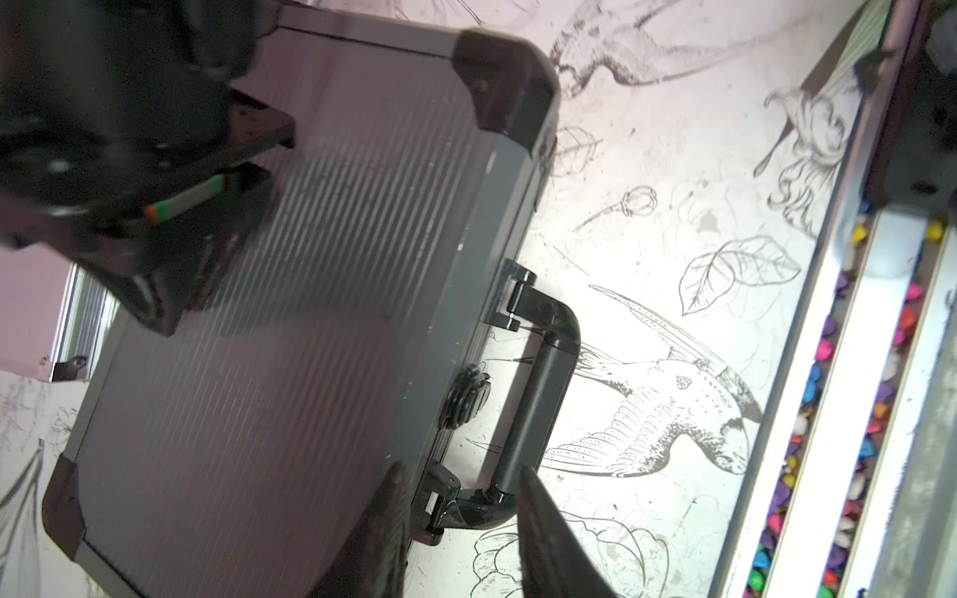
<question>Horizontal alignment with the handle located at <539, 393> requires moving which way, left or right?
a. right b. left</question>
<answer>a.</answer>
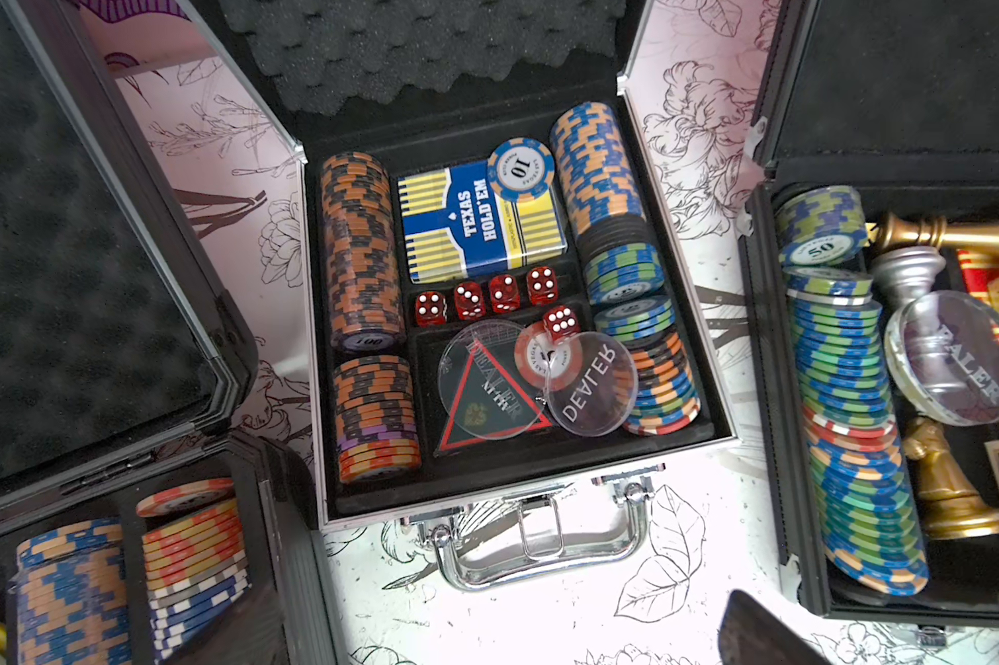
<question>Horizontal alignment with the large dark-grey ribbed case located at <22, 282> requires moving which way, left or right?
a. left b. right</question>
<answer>a.</answer>
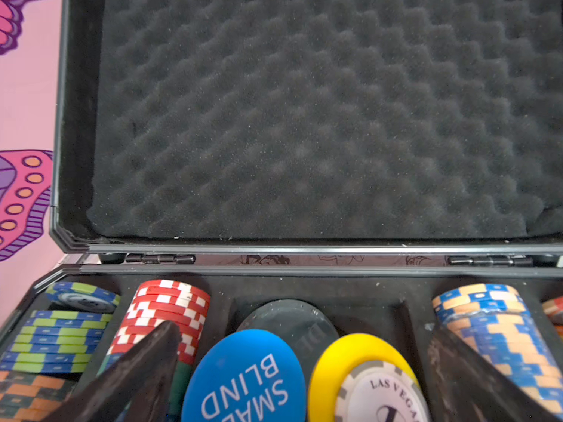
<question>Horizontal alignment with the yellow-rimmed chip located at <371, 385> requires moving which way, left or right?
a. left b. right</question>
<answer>b.</answer>
